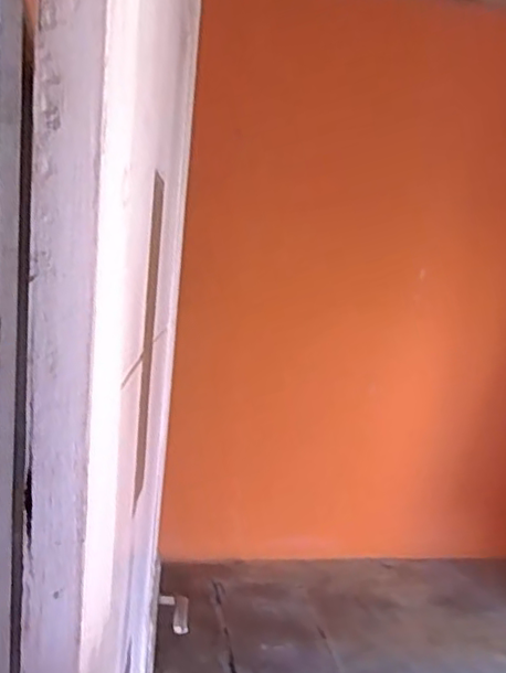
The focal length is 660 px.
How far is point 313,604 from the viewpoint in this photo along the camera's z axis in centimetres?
272.5

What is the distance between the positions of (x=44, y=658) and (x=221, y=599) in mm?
2575

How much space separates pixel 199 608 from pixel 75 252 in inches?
90.69

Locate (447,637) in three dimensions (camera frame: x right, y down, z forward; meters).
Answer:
(0.757, 1.184, 2.499)

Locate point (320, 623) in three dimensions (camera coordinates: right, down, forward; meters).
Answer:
(0.269, 1.163, 2.557)

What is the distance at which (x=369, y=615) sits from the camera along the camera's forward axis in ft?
8.85

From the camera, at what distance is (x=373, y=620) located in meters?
2.63

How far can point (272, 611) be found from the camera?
103.51 inches

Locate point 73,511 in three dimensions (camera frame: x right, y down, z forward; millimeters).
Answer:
(-99, 98, 353)

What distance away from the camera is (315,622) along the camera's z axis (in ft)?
8.37

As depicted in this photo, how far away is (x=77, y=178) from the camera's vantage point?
0.34 m

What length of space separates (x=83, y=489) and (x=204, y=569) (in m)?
2.63

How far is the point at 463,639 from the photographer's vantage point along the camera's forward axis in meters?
2.51

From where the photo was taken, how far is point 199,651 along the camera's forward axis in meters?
2.26

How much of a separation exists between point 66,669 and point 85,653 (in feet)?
0.05

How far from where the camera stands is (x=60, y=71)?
13.08 inches
